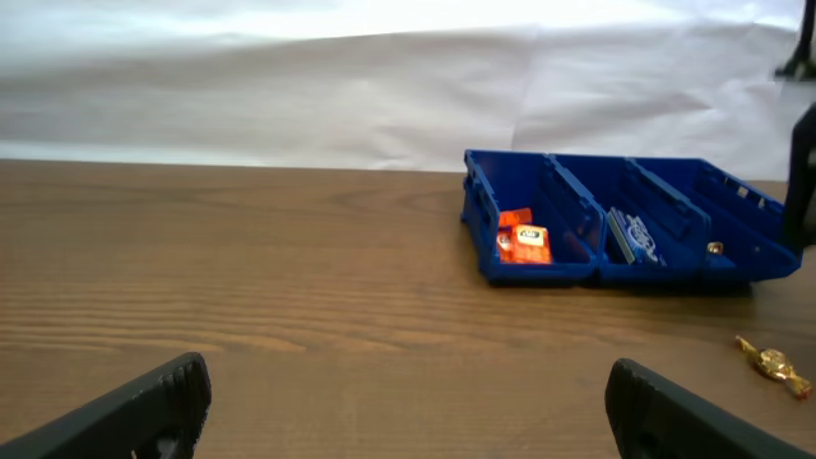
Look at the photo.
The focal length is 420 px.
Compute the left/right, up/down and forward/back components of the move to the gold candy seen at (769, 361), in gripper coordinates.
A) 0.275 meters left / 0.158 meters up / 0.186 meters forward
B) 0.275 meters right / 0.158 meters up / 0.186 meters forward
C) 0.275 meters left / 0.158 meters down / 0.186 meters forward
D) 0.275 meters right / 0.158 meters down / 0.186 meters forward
D) 0.275 meters right / 0.158 meters down / 0.186 meters forward
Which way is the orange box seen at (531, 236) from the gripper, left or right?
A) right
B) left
A) right
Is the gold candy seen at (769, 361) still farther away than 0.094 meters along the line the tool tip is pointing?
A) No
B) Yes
B) Yes
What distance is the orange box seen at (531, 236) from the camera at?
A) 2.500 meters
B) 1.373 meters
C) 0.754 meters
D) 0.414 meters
D) 0.414 meters
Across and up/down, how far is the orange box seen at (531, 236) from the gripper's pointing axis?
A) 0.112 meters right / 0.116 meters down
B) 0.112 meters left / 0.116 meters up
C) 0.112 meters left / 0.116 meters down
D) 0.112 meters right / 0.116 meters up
A) 0.112 meters right / 0.116 meters down
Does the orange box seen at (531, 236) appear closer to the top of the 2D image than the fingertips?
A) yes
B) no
A) yes
